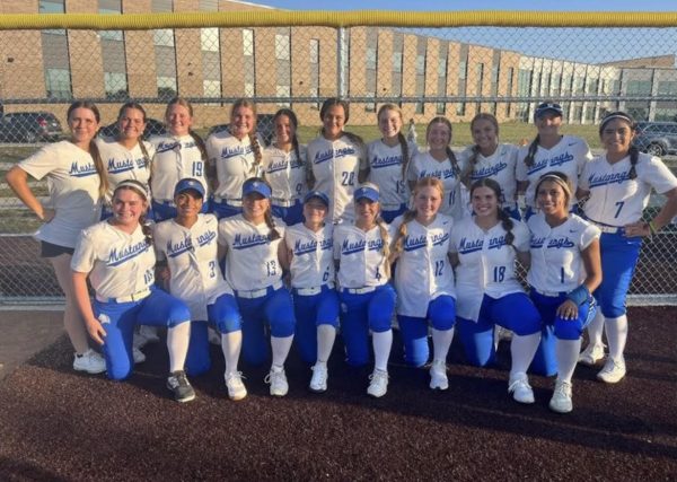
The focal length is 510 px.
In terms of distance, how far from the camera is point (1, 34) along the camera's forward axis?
1839cm

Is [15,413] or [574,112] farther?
[574,112]

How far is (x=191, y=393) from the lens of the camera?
3.56 m

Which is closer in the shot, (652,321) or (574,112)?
(652,321)

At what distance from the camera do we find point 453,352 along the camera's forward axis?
4.28m

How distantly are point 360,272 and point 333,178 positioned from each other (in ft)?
2.82

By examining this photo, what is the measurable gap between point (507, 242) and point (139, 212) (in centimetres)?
266

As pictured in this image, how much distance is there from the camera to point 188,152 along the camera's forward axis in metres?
4.11

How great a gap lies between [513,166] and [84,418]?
12.1ft

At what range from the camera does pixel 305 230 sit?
12.8 ft

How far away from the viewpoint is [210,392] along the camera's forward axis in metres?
3.68

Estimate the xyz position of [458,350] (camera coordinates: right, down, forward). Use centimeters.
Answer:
(101, 92, 432)

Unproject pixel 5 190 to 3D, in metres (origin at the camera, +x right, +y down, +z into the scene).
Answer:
(-7.21, -1.10, 11.12)

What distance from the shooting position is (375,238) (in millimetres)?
3867

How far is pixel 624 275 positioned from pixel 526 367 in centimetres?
98

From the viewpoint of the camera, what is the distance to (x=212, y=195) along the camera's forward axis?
14.2ft

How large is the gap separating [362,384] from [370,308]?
1.82ft

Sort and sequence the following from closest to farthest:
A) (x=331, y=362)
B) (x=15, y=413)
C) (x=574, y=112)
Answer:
(x=15, y=413) < (x=331, y=362) < (x=574, y=112)

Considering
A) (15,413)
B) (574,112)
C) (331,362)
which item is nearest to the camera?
(15,413)

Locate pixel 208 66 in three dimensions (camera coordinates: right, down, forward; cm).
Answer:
(-639, -857, 2520)

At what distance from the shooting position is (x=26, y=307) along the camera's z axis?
5164 millimetres

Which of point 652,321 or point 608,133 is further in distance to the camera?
point 652,321

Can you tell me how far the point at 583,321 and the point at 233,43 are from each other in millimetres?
19324
